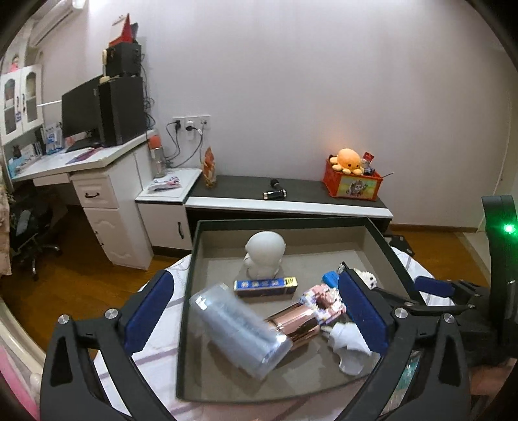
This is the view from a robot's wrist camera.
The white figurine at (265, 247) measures 4.3 centimeters across.
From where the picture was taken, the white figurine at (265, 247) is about 23.3 centimeters away.
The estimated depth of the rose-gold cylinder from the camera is 16.5 centimeters.
